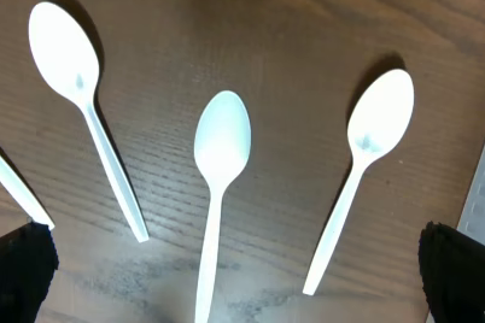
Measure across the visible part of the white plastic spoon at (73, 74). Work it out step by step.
Actual size ≈ 14.0 cm
Edges: (38, 3), (136, 199)
Size in the image = √((136 - 38)² + (199 - 3)²) = 219 px
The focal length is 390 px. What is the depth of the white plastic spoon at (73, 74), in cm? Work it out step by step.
Depth = focal length × actual size / size in the image = 390 × 14.0 / 219 = 24.9 cm
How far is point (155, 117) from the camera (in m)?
0.263
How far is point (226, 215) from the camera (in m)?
0.272
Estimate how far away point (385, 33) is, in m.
0.261
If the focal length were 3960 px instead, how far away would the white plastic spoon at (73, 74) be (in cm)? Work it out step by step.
Depth = focal length × actual size / size in the image = 3960 × 14.0 / 219 = 253.2 cm
